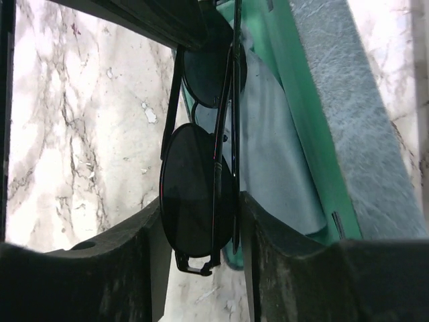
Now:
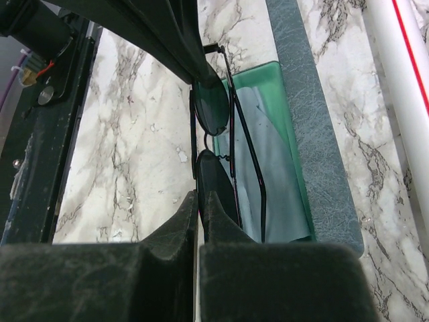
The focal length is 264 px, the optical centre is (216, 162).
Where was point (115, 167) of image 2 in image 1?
[68, 124]
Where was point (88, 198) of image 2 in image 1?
[39, 161]
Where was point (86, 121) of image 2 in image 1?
[22, 58]
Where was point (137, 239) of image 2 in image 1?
[103, 213]
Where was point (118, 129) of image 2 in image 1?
[65, 72]
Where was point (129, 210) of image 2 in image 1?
[91, 179]
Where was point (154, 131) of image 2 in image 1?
[112, 78]
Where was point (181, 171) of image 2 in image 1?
[149, 134]
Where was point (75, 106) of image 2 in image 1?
[3, 32]
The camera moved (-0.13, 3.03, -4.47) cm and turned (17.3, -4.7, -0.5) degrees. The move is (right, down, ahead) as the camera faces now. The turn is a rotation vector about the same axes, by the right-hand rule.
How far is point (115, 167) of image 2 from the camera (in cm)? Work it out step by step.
Same point in image 1: (68, 124)
Lens distortion: small
Without the rotation = (68, 124) rotated by (-17.3, 4.7, 0.5) degrees = (95, 203)
Shift in y = 203 − 167 = 36 px
Pixels from centre = 203 − 162 = 41 px
Depth = (focal length × move down − pixels from centre × move ahead) / shift = (264 × 3.03 − 41 × (-4.47)) / 36 = (799.92 − (-183.27)) / 36 = 983.19 / 36 = 27.3 cm
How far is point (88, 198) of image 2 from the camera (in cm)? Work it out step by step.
Same point in image 1: (39, 161)
Lens distortion: small
Without the rotation = (39, 161) rotated by (-17.3, 4.7, 0.5) degrees = (62, 240)
Shift in y = 240 − 198 = 42 px
Pixels from centre = 240 − 162 = 78 px
Depth = (focal length × move down − pixels from centre × move ahead) / shift = (264 × 3.03 − 78 × (-4.47)) / 42 = (799.92 − (-348.66)) / 42 = 1148.58 / 42 = 27.3 cm
